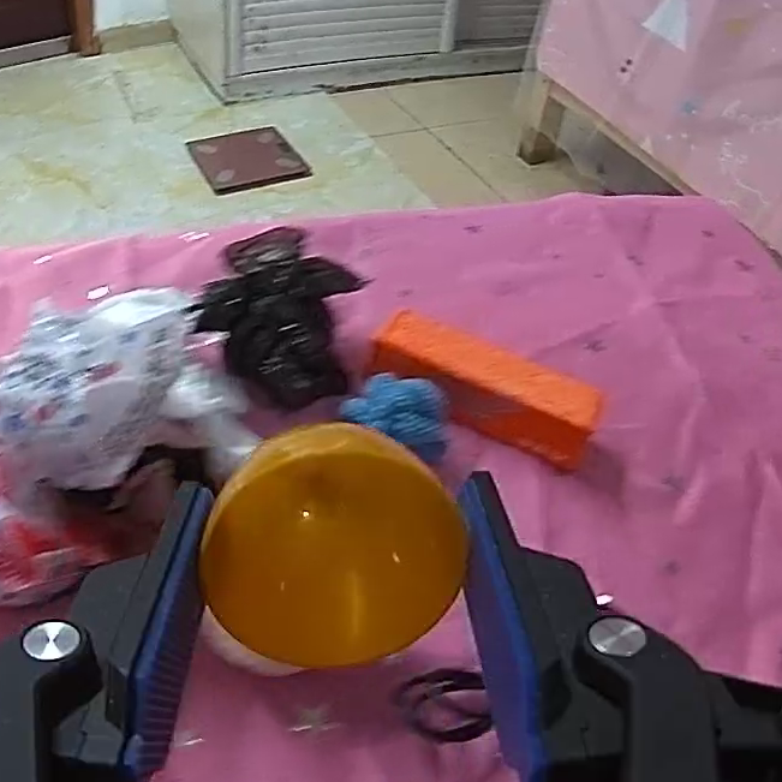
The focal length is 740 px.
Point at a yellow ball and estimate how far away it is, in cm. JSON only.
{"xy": [335, 547], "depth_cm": 10.5}
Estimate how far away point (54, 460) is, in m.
0.18
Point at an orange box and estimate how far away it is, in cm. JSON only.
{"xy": [491, 384], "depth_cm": 27.0}
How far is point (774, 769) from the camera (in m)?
0.06
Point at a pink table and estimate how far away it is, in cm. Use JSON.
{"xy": [690, 523], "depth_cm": 25.2}
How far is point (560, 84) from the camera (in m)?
1.71
